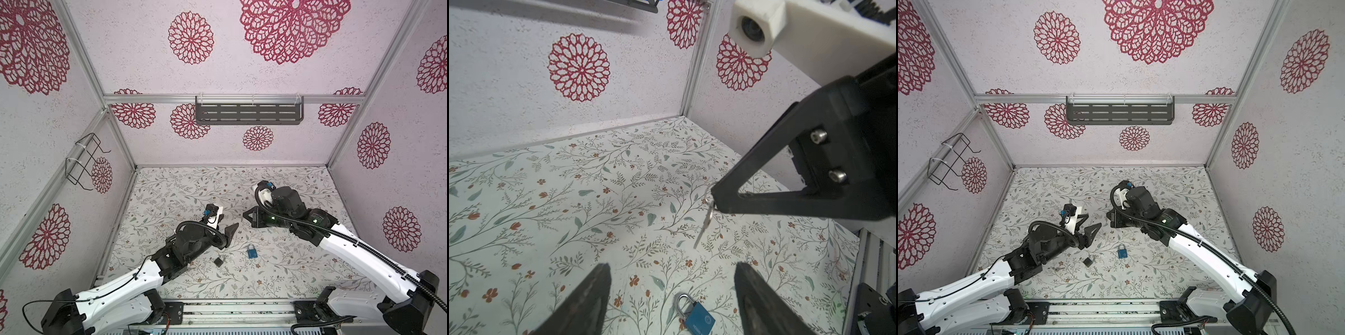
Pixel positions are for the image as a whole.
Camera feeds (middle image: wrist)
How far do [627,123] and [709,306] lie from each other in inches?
23.94

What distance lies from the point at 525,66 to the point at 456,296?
1.457 feet

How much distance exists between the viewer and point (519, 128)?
1.673 feet

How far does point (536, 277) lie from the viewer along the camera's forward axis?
0.290 metres

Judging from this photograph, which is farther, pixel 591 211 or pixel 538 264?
pixel 591 211

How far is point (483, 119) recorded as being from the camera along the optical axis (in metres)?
0.449

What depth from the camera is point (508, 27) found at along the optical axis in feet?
1.301

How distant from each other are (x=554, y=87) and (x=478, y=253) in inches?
15.71

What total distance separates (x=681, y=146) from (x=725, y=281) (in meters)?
0.422

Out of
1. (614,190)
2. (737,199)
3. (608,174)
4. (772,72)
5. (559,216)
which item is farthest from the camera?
(772,72)

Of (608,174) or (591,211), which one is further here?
(608,174)

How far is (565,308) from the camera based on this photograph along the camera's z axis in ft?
0.220

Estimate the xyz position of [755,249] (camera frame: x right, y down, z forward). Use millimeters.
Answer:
(183, 169, 414)

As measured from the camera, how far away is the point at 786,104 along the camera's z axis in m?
0.600

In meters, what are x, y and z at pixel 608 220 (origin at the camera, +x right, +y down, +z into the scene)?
(-0.133, 0.101, 0.389)

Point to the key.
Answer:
(705, 222)

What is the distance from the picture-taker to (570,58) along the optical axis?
1.651 feet

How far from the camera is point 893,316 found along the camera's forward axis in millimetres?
297
